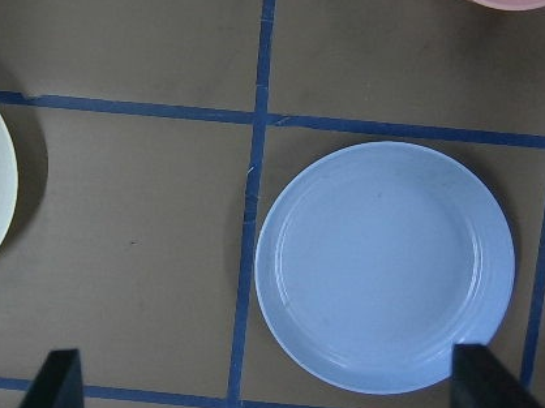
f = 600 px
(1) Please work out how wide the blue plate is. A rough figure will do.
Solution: 204 millimeters wide.
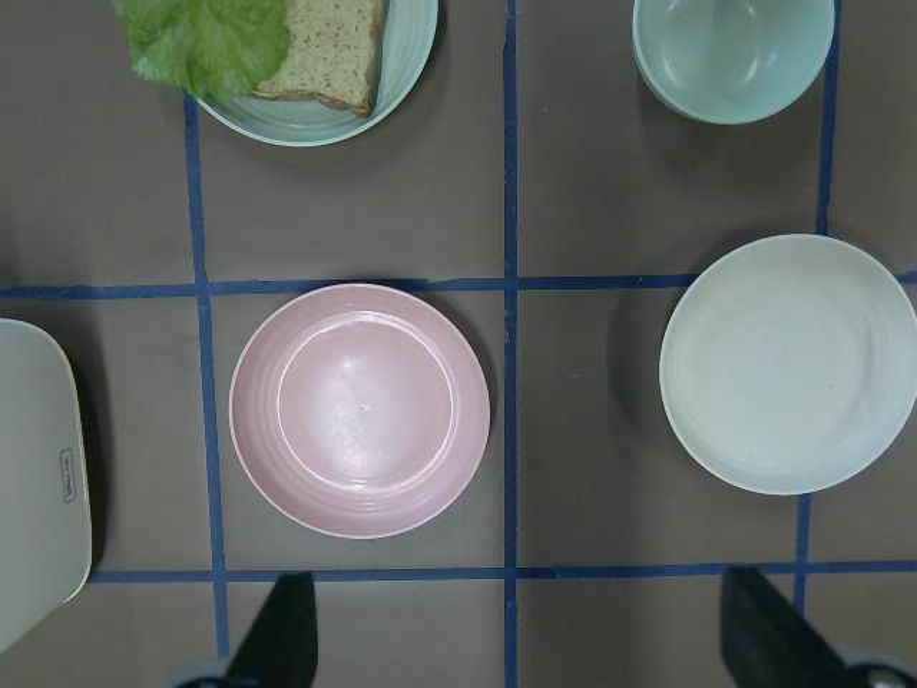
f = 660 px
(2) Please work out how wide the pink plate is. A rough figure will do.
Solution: 208 millimeters wide.
